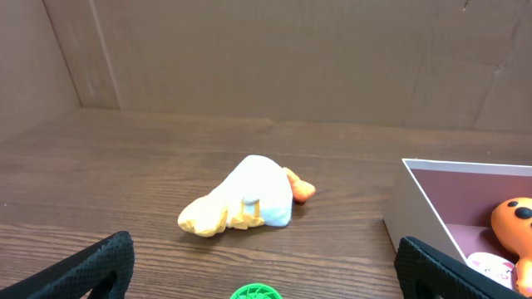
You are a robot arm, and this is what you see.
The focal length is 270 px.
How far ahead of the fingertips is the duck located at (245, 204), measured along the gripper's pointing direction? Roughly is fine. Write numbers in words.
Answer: Seventeen centimetres
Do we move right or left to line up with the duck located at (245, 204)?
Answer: Left
